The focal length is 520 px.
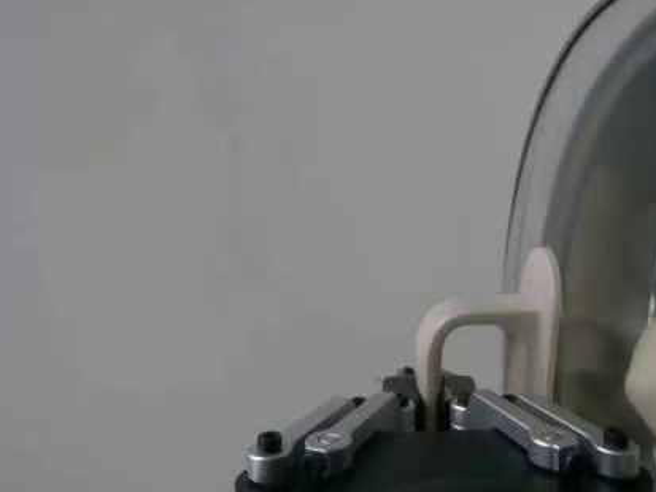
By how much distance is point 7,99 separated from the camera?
531 mm

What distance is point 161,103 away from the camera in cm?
51.4

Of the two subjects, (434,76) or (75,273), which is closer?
(434,76)

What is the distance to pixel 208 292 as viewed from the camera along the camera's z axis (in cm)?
52.0

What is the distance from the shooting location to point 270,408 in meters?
0.521

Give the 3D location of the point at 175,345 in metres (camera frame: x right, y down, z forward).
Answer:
(-0.146, 0.097, 0.528)

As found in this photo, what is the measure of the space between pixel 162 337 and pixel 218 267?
0.290ft

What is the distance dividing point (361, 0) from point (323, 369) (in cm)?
34.9

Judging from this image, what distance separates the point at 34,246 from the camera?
538 mm

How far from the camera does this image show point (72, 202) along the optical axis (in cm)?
53.1

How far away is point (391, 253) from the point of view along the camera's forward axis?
49.7cm

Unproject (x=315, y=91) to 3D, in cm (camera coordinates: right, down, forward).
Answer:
(-1.0, -14.4, 49.6)

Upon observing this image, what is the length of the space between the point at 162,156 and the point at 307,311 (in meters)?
0.200

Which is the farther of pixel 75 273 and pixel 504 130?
pixel 75 273

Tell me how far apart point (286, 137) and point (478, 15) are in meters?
0.213

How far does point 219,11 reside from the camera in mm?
502

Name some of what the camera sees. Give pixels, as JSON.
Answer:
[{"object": "glass lid", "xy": [601, 153]}]
